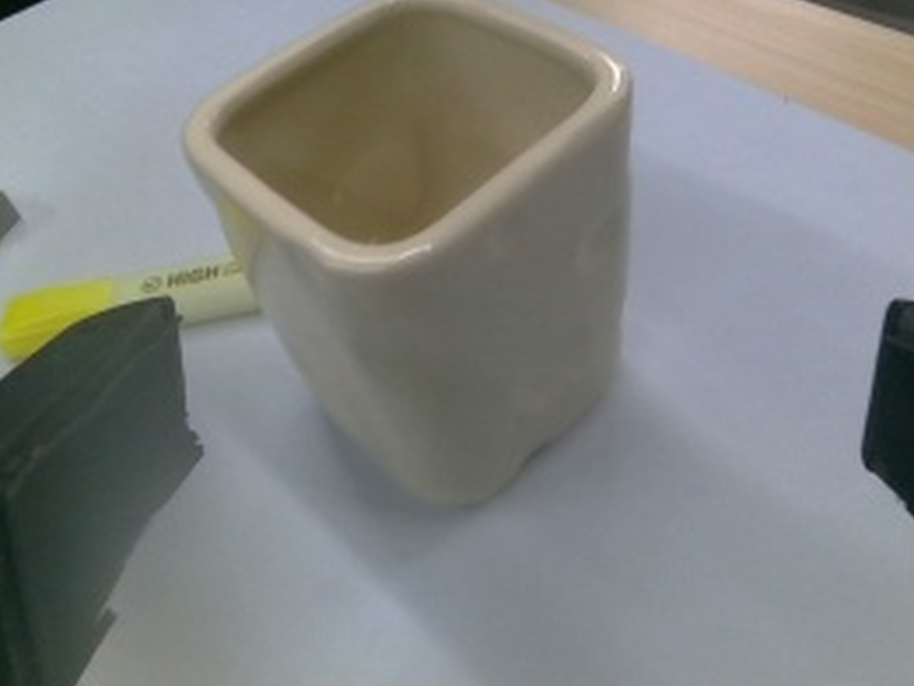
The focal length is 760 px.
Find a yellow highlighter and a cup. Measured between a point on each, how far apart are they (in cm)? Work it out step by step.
Yellow highlighter: pixel (204, 285), depth ≈ 26.7 cm
Cup: pixel (411, 152), depth ≈ 22.8 cm
Difference across the image ≈ 8.5 cm
Depth difference = 26.7 - 22.8 = 3.9 cm
Straight-line distance = √(difference across the image² + depth difference²) = √(8.5² + 3.9²) = 9.4 cm
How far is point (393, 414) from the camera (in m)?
0.172
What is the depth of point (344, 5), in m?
0.406
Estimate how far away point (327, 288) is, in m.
0.141
